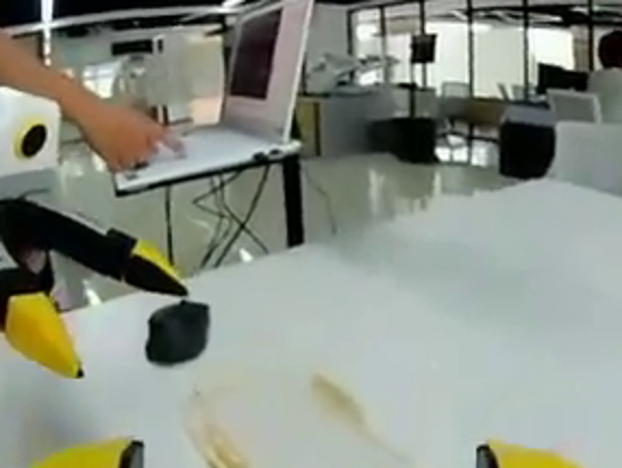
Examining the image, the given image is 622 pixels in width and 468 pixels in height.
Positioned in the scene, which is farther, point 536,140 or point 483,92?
point 483,92

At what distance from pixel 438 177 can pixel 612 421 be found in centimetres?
383.2

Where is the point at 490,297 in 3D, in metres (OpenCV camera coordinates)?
(0.209, 0.072, 0.505)

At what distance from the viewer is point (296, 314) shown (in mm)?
495

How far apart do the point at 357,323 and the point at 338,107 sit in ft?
15.529

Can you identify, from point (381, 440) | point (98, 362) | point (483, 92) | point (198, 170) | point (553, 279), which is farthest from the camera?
point (483, 92)

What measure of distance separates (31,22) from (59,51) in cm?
55.5

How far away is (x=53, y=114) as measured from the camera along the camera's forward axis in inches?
9.65

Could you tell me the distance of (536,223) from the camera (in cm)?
74.1

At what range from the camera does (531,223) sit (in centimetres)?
74.2

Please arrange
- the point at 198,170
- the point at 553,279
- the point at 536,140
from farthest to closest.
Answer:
the point at 536,140, the point at 198,170, the point at 553,279

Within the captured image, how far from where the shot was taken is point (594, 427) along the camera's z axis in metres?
0.288

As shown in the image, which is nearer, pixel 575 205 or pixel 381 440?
pixel 381 440

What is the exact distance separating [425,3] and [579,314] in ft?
17.904

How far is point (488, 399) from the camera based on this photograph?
340mm

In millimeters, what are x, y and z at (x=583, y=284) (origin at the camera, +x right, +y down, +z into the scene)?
(350, 62, 516)

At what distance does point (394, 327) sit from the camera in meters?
0.457

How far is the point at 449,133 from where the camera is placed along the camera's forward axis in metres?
5.062

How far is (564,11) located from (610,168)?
4.694 metres

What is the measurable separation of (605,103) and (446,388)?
2.250 m

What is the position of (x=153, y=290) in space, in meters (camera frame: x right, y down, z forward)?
(-0.103, 0.037, 0.290)

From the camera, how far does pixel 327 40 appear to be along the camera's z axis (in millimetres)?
5499

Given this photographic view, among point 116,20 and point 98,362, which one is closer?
point 98,362
